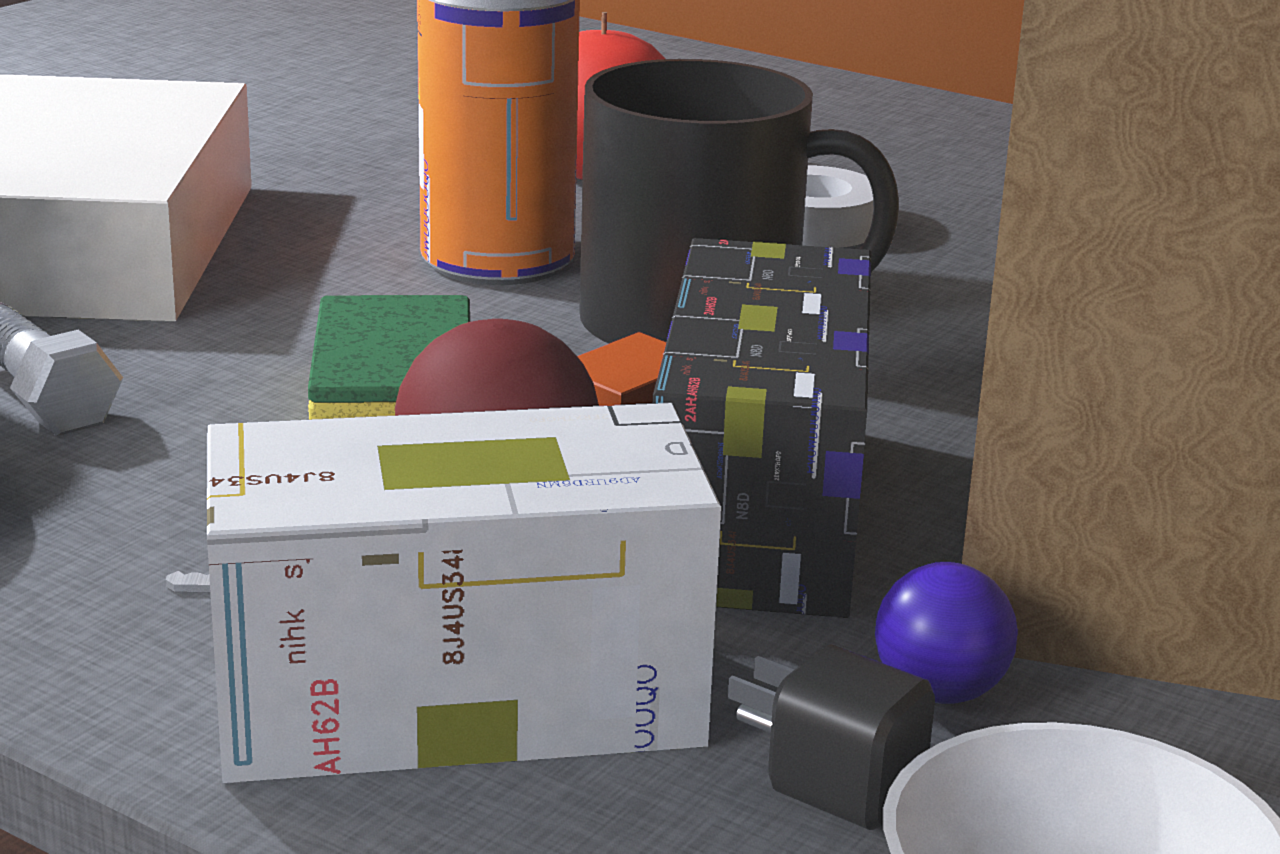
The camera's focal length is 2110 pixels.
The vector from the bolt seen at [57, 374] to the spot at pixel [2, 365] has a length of 0.046m.
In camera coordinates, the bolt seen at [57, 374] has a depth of 0.727m.
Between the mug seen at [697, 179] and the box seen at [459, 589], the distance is 0.288m.
